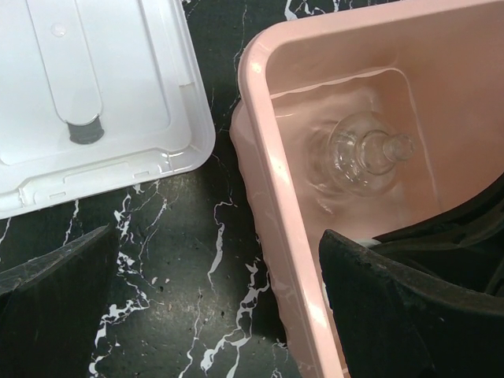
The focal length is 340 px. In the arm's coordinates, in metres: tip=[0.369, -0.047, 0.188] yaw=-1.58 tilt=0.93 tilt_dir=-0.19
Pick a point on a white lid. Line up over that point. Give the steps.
White lid: at (31, 67)
Spot straight below the gripper: (177, 219)
Offset right in the image ≈ -0.125 m
Offset up in the image ≈ 0.131 m
Image right, in the arm's axes = (cos(yaw), sin(yaw)) = (cos(-1.58), sin(-1.58)) = (-0.009, -1.000)
Image up, in the arm's axes = (-sin(yaw), cos(yaw)) = (1.000, -0.009)
Move = offset right × image right + offset up × image up = -0.125 × (-0.009, -1.000) + 0.131 × (1.000, -0.009) = (0.132, 0.124) m
Goal = tip + move = (0.369, -0.047) + (0.132, 0.124) = (0.501, 0.077) m
Length of the move = √(0.132² + 0.124²) = 0.181 m
Lined up already (within 0.02 m)? 0.181 ≥ 0.02, so no
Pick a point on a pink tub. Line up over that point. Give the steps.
Pink tub: at (439, 63)
Spot straight below the gripper: (177, 219)
Offset right in the image ≈ 0.207 m
Offset up in the image ≈ 0.131 m
Image right, in the arm's axes = (cos(yaw), sin(yaw)) = (cos(-1.58), sin(-1.58)) = (-0.009, -1.000)
Image up, in the arm's axes = (-sin(yaw), cos(yaw)) = (1.000, -0.009)
Move = offset right × image right + offset up × image up = 0.207 × (-0.009, -1.000) + 0.131 × (1.000, -0.009) = (0.129, -0.208) m
Goal = tip + move = (0.369, -0.047) + (0.129, -0.208) = (0.498, -0.255) m
Length of the move = √(0.129² + (-0.208)²) = 0.245 m
Lined up already (within 0.02 m)? 0.245 ≥ 0.02, so no
